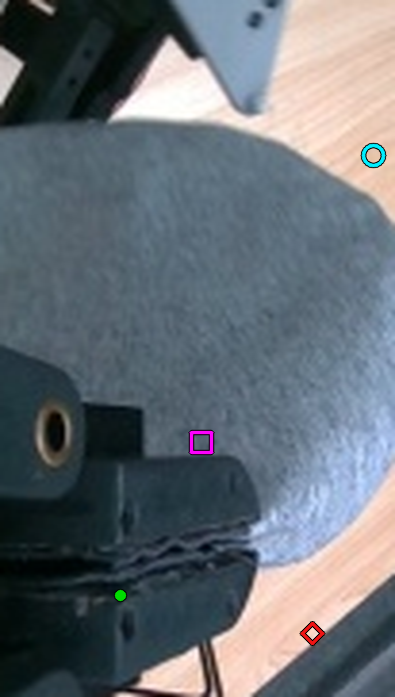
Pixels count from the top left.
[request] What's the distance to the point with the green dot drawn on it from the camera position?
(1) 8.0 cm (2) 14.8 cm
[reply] 1
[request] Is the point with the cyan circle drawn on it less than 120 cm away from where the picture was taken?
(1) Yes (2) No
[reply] 1
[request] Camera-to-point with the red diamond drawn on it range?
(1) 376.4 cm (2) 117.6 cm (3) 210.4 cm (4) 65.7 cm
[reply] 4
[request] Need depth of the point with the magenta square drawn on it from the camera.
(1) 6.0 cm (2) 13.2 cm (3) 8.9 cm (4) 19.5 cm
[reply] 2
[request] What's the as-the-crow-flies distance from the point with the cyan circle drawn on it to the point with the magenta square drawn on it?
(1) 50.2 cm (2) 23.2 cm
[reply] 1
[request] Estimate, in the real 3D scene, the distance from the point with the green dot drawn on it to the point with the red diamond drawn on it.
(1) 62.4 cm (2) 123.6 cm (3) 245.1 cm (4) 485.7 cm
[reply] 1
